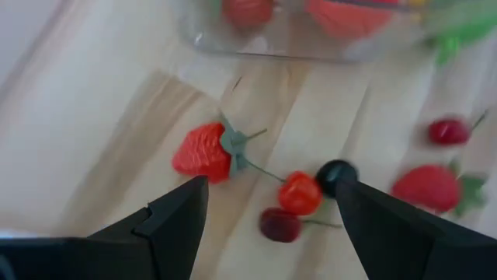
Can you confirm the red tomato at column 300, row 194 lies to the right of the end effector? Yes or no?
Yes

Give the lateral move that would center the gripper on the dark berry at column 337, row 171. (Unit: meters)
0.041 m to the right

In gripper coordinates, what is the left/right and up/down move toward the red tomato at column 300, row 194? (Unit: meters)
0.018 m to the right, 0.021 m down

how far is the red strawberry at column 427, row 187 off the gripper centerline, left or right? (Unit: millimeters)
100 mm to the right

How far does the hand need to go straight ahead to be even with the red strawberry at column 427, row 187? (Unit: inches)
~1.6 in

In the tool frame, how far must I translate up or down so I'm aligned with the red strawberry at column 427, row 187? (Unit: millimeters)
24 mm down

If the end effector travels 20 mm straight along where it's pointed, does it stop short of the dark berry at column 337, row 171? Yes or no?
Yes

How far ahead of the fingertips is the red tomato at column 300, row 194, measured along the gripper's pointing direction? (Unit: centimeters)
~2.7 cm

